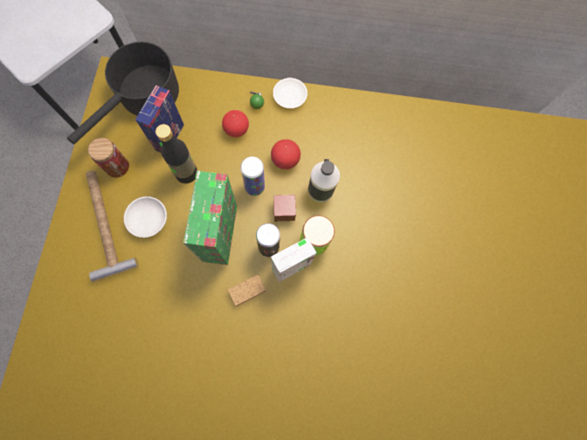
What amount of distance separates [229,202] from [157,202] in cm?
23.1

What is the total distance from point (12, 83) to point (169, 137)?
1726 mm

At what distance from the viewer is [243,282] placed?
3.174ft

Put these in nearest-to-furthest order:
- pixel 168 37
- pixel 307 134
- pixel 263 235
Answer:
1. pixel 263 235
2. pixel 307 134
3. pixel 168 37

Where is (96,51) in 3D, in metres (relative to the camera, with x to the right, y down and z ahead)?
(-1.025, -0.872, 2.079)

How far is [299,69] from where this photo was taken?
4.677 feet

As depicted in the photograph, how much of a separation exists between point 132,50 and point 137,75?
7.5cm

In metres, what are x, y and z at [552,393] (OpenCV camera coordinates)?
(0.594, 0.399, 0.955)

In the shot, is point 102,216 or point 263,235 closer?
point 263,235

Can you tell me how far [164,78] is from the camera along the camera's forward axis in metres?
1.13

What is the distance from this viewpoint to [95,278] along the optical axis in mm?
954

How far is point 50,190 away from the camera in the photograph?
187.0 centimetres

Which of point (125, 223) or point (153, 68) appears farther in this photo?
point (153, 68)

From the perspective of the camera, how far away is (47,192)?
1867mm

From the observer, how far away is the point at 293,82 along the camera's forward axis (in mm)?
1131

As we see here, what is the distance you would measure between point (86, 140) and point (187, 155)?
342 mm

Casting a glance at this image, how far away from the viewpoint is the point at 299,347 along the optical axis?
95.6cm
